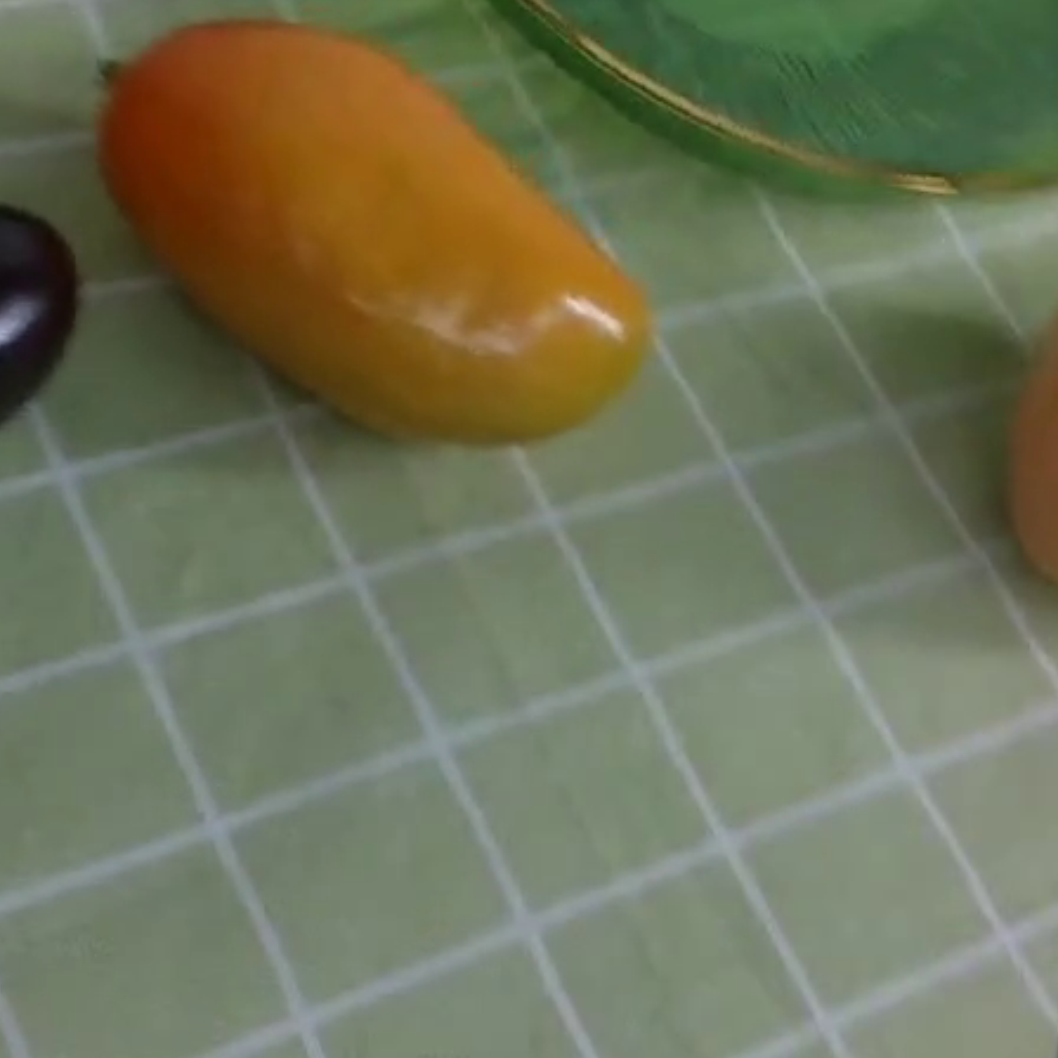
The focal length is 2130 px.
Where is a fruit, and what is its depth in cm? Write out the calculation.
Position in the image: (350, 230)
Edges: (157, 43), (556, 432)
Apparent span = √((556 − 157)² + (432 − 43)²) = 557 px
Physical span ≈ 10.7 cm
Depth = focal length × physical span / apparent span = 2130 × 10.7 / 557 = 40.9 cm
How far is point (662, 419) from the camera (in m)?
0.456
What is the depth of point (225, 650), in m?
0.413
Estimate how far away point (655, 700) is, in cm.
43.4
